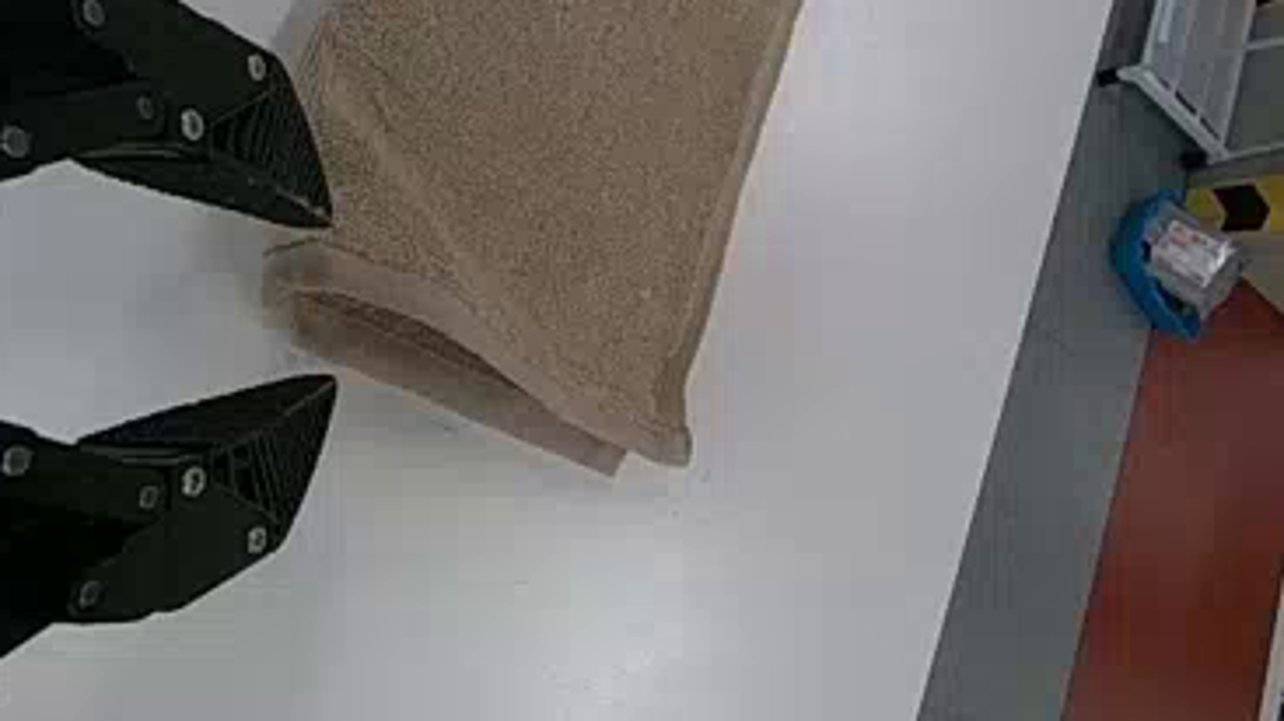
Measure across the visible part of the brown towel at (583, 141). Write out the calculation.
Physical span ≈ 17.1 cm
Edge pixels: (298, 68), (738, 181)
Span in pixels = √((738 - 298)² + (181 - 68)²) = 454 px
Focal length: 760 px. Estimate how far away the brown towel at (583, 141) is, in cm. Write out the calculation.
Distance = focal length × physical span / span in pixels = 760 × 17.1 / 454 = 28.6 cm
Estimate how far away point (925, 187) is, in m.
0.368
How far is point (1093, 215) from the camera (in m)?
1.763
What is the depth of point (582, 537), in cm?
28.2
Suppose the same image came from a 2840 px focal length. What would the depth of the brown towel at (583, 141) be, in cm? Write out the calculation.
Distance = focal length × physical span / span in pixels = 2840 × 17.1 / 454 = 107.0 cm
